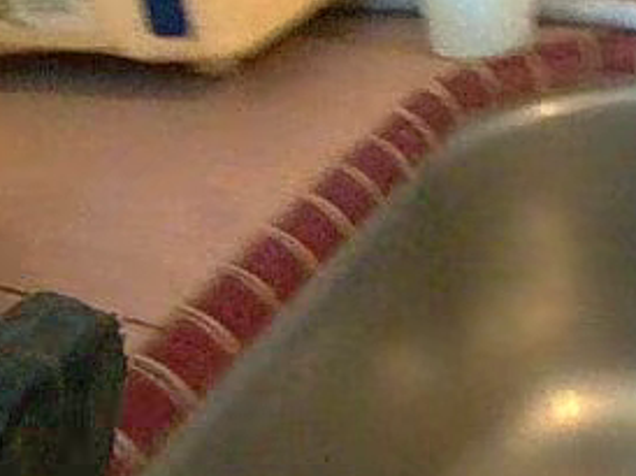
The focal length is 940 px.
how far the spot at x=38, y=303 from the spot at x=370, y=405
I need it in centimeters.
19.2 cm.

What's the depth of the spot at x=514, y=351 in this frame in centimeters?
33.6 cm.

Tell me how far into the scene the spot at x=38, y=303 sits, measured from the camera. I need it in centimeters.
9.4 cm.

Can you tell me whether the spot at x=623, y=426 or the spot at x=370, y=405 is closer to the camera?
The spot at x=370, y=405.

Give an estimate of the distance between the spot at x=514, y=351 and the spot at x=546, y=284. I need it in centimeters.
2.8 cm.

what is distance between the spot at x=356, y=421 and the spot at x=66, y=156
I need it in centimeters.
12.9 cm.

quick check: the spot at x=356, y=421 or the spot at x=546, y=284 closer to cam?
The spot at x=356, y=421.

